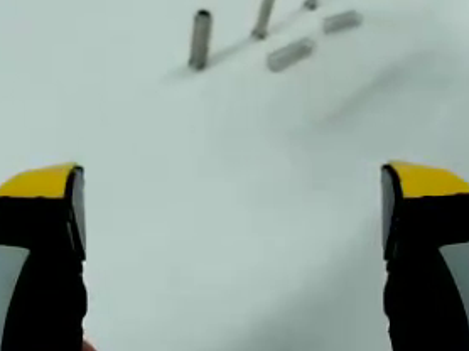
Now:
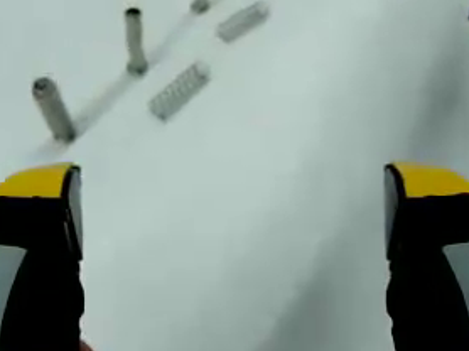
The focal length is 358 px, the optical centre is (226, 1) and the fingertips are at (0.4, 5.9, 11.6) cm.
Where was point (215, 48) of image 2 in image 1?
[319, 34]
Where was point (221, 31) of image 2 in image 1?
[325, 24]
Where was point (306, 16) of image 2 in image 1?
[391, 30]
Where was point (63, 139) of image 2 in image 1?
[194, 66]
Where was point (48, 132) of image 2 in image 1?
[186, 57]
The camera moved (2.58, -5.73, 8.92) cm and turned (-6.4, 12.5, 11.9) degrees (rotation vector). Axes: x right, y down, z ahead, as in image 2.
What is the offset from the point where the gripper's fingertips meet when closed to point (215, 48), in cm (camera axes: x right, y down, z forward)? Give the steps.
In image 1: (319, 34)
Lens distortion: small
With the camera's turn undone = (319, 34) rotated by (6.4, -12.5, -11.9) degrees = (240, -18)
Parallax in y = -18 - 48 = -66 px
Pixels from centre = -18 - 1 = -19 px
Depth = (focal length · move down - pixels from centre · move ahead) / parallax = (358 · (-5.73) - (-19) · 8.92) / (-66) = (-2051.34 - (-169.48)) / (-66) = -1881.86 / (-66) = 28.5 cm
Right of the camera = (x - centre x) · depth / focal length = (215 - 226) · 28.5 / 358 = -0.9 cm
Down from the camera = (y - centre y) · depth / focal length = (48 - 1) · 28.5 / 358 = 3.7 cm
Offset = (right, down, depth) - fingertips = (-0.9, 3.7, 28.5) - (0.4, 5.9, 11.6) = (-1.3, -2.2, 16.9) cm
Between the fingers? no
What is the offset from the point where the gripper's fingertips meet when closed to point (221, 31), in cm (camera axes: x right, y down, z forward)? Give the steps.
In image 1: (325, 24)
Lens distortion: small
With the camera's turn undone = (325, 24) rotated by (6.4, -12.5, -11.9) degrees = (243, -28)
Parallax in y = -28 - 31 = -59 px
Pixels from centre = -28 - 1 = -29 px
Depth = (focal length · move down - pixels from centre · move ahead) / parallax = (358 · (-5.73) - (-29) · 8.92) / (-59) = (-2051.34 - (-258.68)) / (-59) = -1792.66 / (-59) = 30.4 cm
Right of the camera = (x - centre x) · depth / focal length = (221 - 226) · 30.4 / 358 = -0.4 cm
Down from the camera = (y - centre y) · depth / focal length = (31 - 1) · 30.4 / 358 = 2.5 cm
Offset = (right, down, depth) - fingertips = (-0.4, 2.5, 30.4) - (0.4, 5.9, 11.6) = (-0.8, -3.4, 18.8) cm
Between the fingers? no
